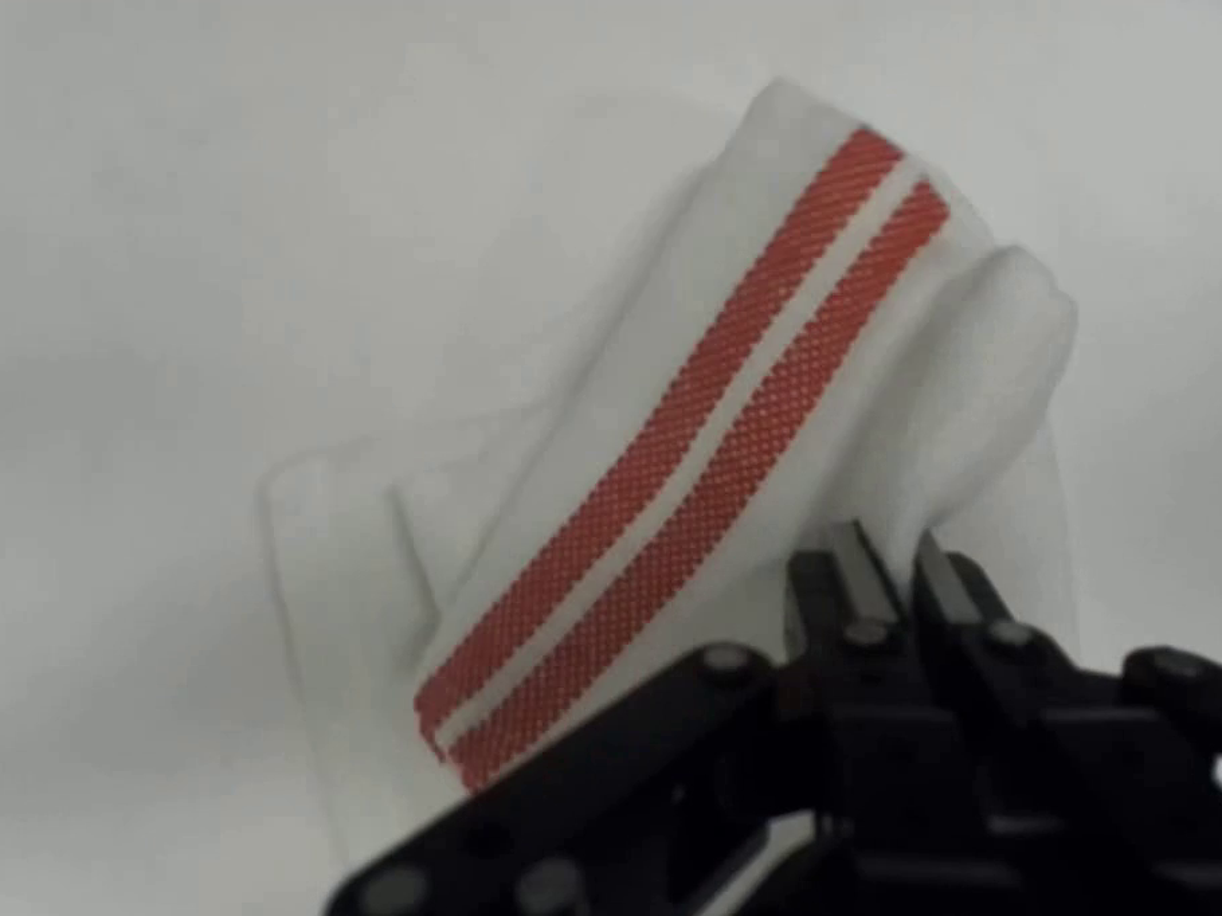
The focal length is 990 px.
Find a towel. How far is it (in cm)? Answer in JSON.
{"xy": [796, 384], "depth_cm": 19.5}
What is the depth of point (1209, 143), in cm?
25.3
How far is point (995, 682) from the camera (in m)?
0.121
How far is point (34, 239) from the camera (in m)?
0.239
